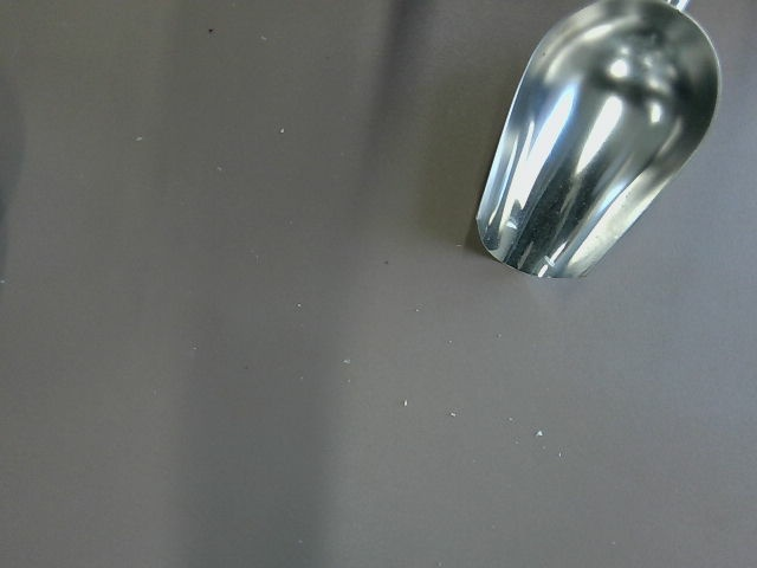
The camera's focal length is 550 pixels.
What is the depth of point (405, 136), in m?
0.31
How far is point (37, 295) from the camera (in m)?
0.32
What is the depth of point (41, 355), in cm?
32.5
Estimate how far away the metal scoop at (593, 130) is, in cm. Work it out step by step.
Physical size ≈ 9.0 cm
Opposite edges: (517, 92), (675, 171)
Size in the image = sqrt((675 - 517)^2 + (171 - 92)^2) = 177 px
Distance from the camera = focal length * physical size / size in the image = 550 * 9.0 / 177 = 28.0 cm
